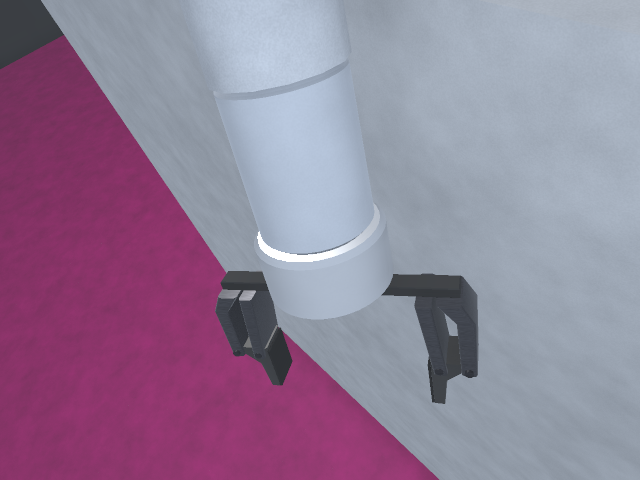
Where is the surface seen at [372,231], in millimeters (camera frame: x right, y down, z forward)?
(24, -4, 215)

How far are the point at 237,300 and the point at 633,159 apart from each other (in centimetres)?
20.7

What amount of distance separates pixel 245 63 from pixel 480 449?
0.573 metres

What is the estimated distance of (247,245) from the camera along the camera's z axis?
83.2 centimetres

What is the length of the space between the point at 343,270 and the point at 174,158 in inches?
26.12

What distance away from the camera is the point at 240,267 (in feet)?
3.522

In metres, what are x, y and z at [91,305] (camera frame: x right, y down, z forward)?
(-0.718, 0.206, 1.487)

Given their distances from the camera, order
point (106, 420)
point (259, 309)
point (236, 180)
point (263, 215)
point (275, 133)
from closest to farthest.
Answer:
1. point (275, 133)
2. point (263, 215)
3. point (259, 309)
4. point (236, 180)
5. point (106, 420)

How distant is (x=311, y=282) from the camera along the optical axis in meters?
0.209

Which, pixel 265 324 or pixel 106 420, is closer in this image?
pixel 265 324

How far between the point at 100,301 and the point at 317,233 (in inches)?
58.06

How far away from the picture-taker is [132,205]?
5.724ft

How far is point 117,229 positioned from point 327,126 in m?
1.667

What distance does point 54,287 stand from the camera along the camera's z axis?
5.166ft

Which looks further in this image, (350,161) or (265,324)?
(265,324)

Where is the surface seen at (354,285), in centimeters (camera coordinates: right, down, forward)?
(1.6, 2.1, 21.3)

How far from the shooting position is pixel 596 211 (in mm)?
198

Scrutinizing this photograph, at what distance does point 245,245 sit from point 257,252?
631mm

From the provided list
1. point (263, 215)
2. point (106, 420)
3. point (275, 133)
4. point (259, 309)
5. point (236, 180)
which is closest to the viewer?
point (275, 133)

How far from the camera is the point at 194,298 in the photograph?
55.52 inches

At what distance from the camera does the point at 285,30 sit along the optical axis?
6.17 inches

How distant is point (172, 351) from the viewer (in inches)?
51.70

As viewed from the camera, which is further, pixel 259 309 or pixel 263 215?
pixel 259 309
